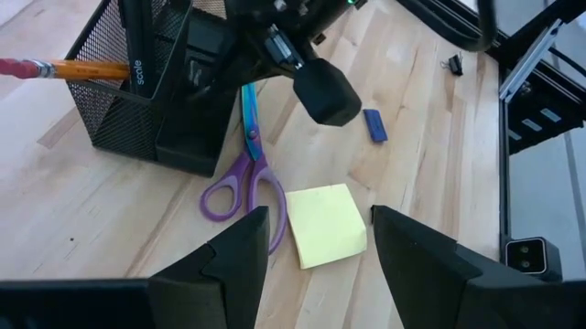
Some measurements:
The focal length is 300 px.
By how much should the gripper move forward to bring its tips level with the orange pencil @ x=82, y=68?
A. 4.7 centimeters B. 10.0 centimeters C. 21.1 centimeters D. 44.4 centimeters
B. 10.0 centimeters
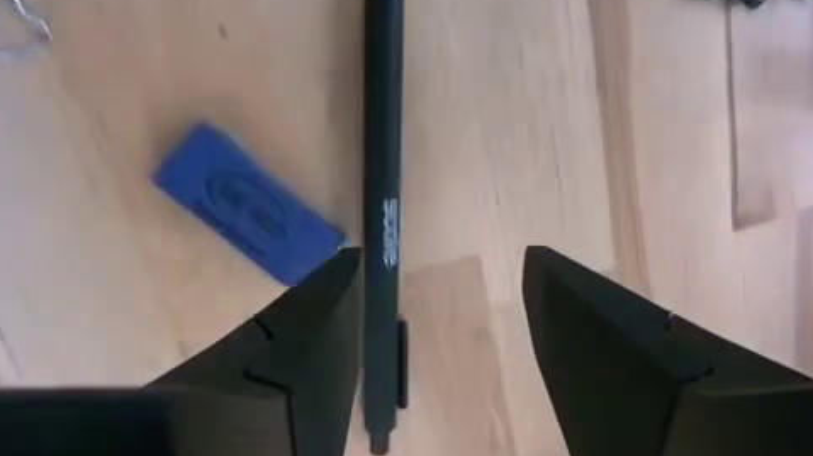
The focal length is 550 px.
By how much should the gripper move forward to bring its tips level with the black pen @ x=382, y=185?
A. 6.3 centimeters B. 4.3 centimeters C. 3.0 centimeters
B. 4.3 centimeters
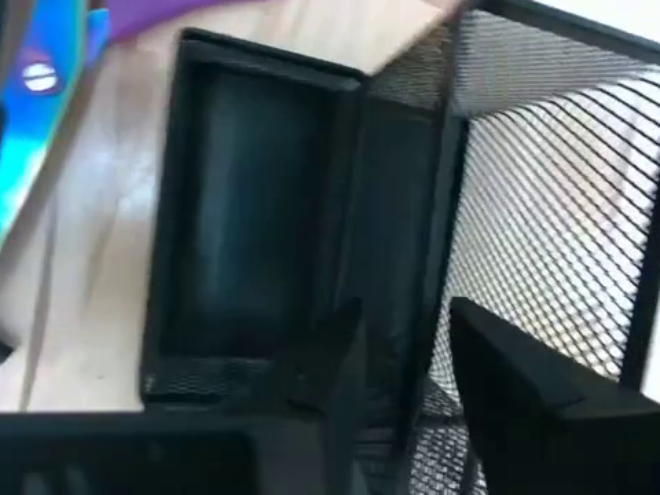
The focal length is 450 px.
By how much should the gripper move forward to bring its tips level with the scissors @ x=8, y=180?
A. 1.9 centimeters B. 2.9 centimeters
B. 2.9 centimeters
